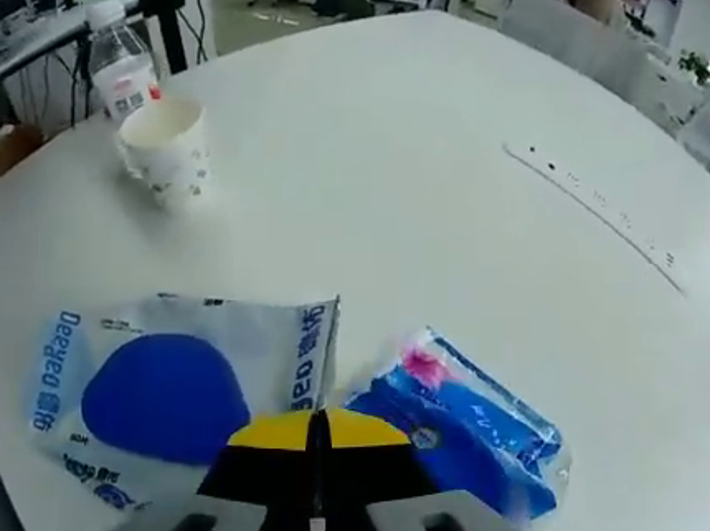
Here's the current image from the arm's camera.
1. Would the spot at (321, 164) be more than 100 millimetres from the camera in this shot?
yes
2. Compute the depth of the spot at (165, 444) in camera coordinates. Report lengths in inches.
Estimated at 5.9 inches.
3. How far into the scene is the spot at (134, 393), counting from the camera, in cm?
That's 16.3 centimetres.
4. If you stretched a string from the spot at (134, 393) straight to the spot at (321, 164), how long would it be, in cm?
Best guess: 25.1 centimetres.
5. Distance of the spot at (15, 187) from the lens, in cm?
The spot at (15, 187) sits about 27.5 centimetres away.
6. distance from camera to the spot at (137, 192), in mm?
Somewhere near 280 millimetres.
